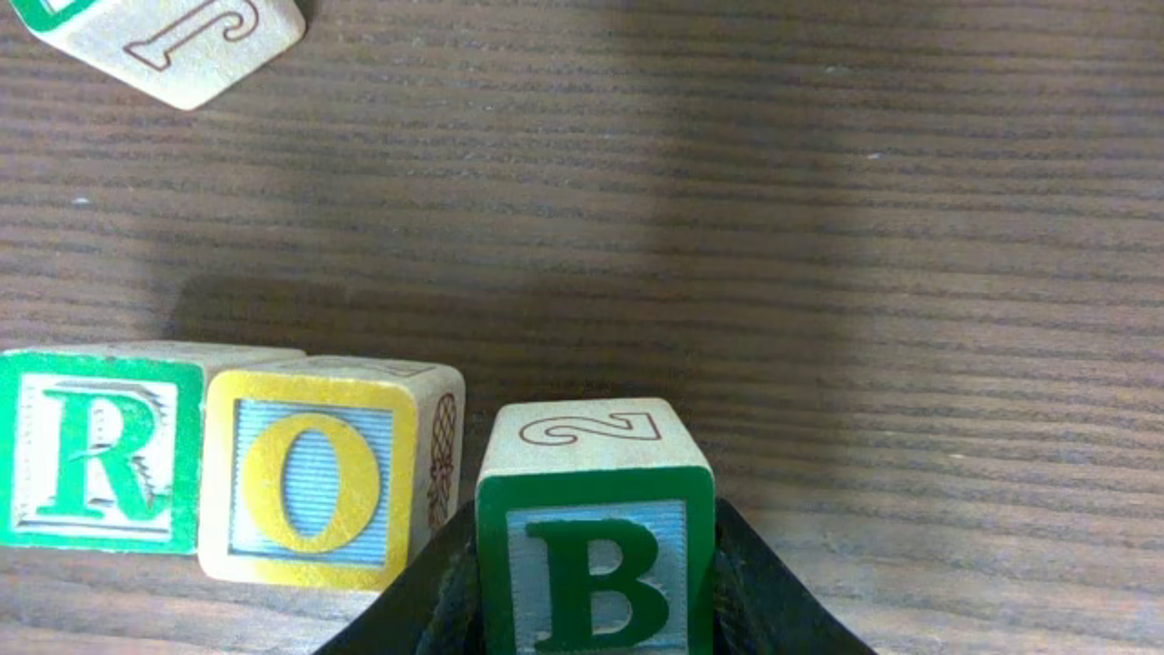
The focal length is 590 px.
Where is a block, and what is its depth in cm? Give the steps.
Pixel: (595, 488)
Endpoints: (479, 525), (713, 525)
Size in the image = 713 - 479 = 234 px
True size ~ 3.0 cm
Depth = focal length * true size / size in the image = 590 * 3.0 / 234 = 7.6 cm
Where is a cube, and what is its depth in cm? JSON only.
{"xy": [99, 401], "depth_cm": 8.2}
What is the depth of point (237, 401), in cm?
8.2
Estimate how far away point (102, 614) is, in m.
0.113
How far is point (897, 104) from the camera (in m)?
0.109
